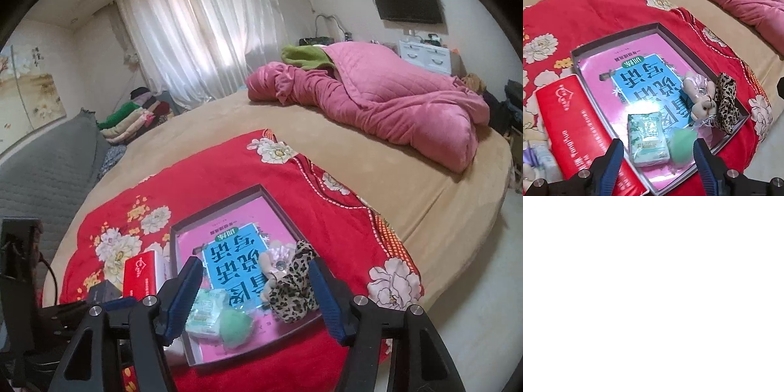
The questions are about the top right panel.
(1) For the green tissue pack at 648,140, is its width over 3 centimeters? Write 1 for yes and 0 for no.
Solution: 1
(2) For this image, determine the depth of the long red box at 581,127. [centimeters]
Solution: Its depth is about 16.4 centimeters.
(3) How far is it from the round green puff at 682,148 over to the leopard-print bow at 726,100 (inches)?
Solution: I'd say 3.9 inches.
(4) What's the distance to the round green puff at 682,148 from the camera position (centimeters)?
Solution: Somewhere near 22.0 centimeters.
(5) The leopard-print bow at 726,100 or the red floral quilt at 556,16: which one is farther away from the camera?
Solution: The red floral quilt is further.
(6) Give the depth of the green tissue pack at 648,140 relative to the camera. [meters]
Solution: Depth: 0.221 meters.
